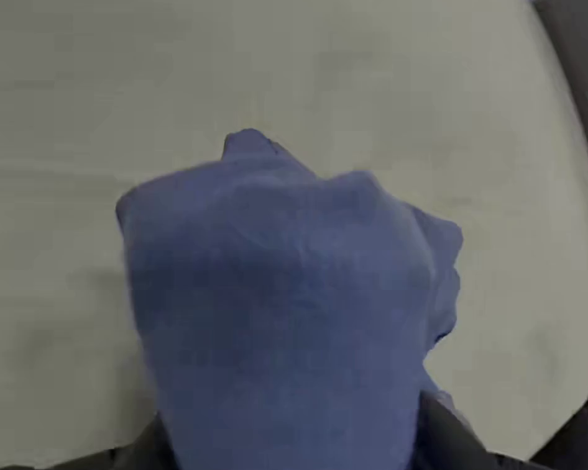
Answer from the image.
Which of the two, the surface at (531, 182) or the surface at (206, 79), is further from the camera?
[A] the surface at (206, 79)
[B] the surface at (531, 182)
[B] the surface at (531, 182)
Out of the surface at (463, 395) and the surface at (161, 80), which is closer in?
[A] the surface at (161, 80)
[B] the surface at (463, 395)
[A] the surface at (161, 80)
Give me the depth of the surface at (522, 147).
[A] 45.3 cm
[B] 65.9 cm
[A] 45.3 cm
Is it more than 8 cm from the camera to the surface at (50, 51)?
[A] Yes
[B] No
[A] Yes
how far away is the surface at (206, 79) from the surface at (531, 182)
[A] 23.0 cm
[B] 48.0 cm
[B] 48.0 cm
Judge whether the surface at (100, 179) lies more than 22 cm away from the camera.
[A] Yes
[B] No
[B] No
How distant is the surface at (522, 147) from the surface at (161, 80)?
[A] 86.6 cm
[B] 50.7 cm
[B] 50.7 cm
